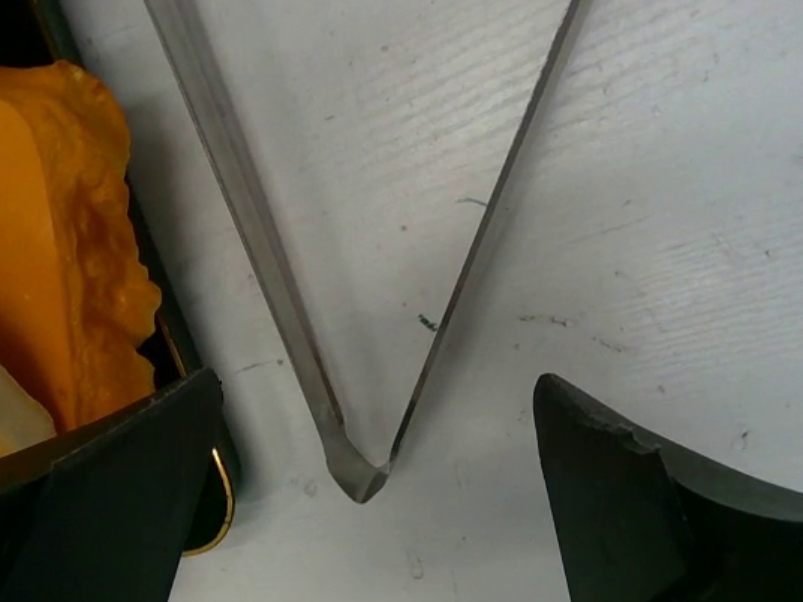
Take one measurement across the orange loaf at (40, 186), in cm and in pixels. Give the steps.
Real size ≈ 10.0 cm
Edges: (40, 68), (40, 402)
Apparent size = 402 - 68 = 334 px
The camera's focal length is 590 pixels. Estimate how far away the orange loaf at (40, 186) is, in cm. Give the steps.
Depth = focal length * real size / apparent size = 590 * 10.0 / 334 = 17.7 cm
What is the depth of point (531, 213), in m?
0.192
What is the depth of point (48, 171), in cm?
16.3
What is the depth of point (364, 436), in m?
0.229
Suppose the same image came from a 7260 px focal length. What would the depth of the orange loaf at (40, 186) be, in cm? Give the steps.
Depth = focal length * real size / apparent size = 7260 * 10.0 / 334 = 217.4 cm
